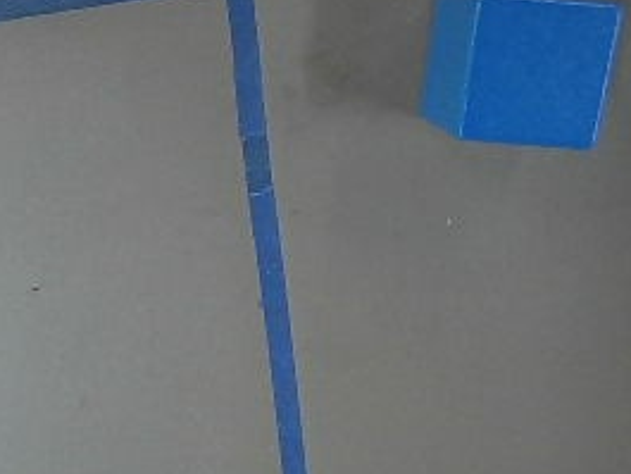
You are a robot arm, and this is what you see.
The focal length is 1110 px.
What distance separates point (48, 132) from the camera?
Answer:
16.2 inches
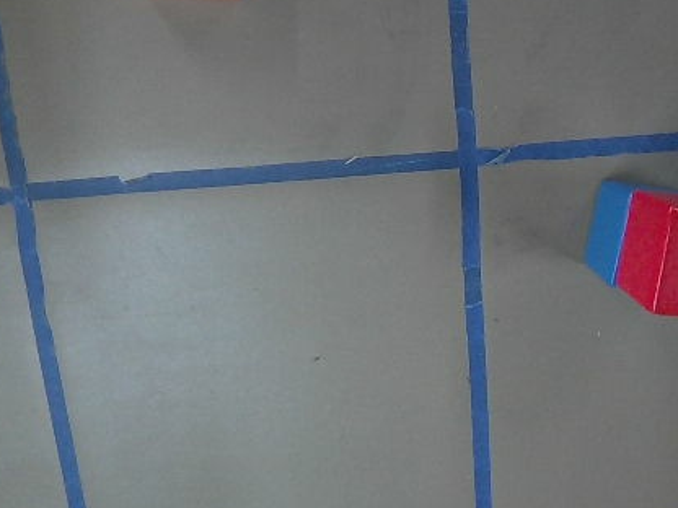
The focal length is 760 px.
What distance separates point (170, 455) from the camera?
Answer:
18.1 inches
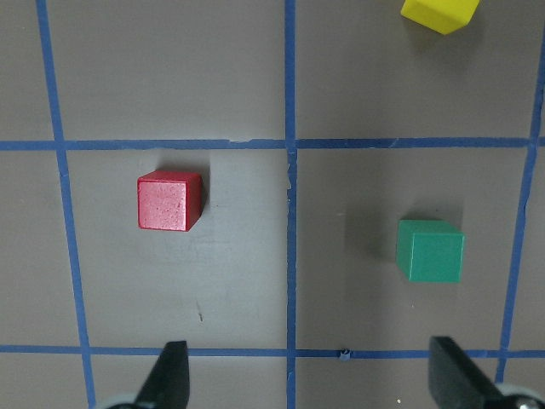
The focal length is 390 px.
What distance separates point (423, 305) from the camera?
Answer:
17.2 inches
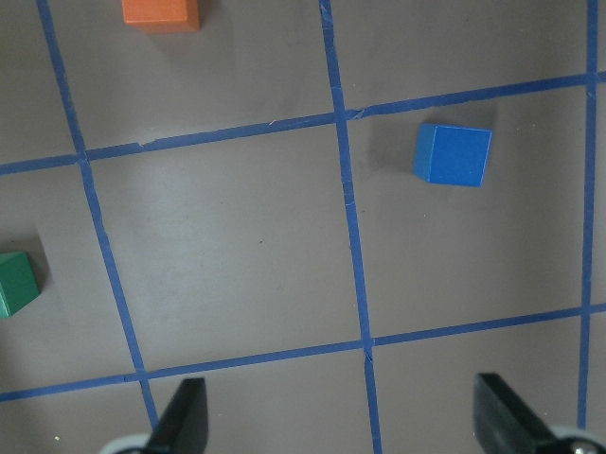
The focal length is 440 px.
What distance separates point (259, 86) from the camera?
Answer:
15.8 inches
